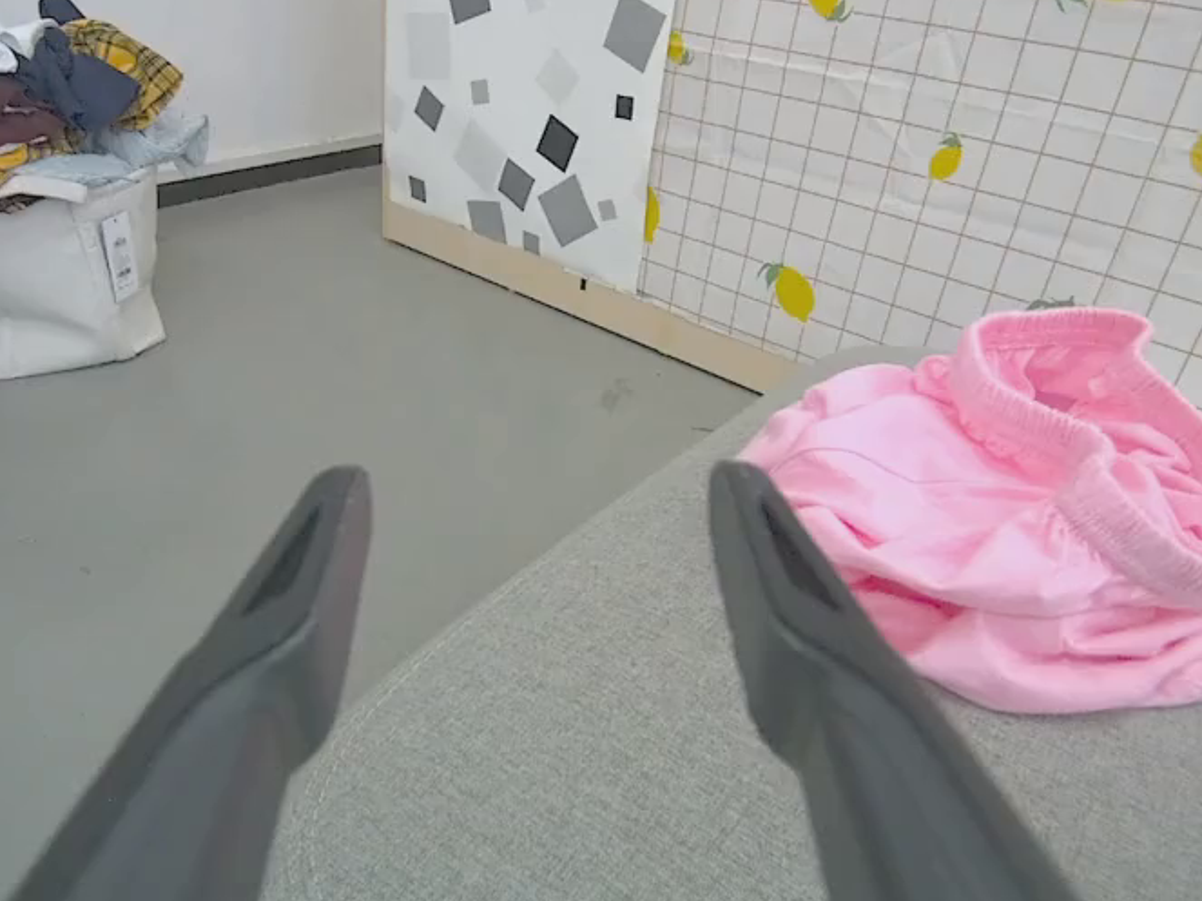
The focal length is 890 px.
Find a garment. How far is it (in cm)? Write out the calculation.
Pixel: (1010, 486)
Opposite edges: (926, 359), (1147, 706)
Size in pixels = √((1147 - 926)² + (706 - 359)²) = 411 px
Real size ≈ 14.9 cm
Depth = focal length · real size / size in pixels = 890 · 14.9 / 411 = 32.3 cm
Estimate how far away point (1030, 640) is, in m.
0.288
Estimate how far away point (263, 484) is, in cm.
104.6
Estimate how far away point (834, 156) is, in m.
1.044
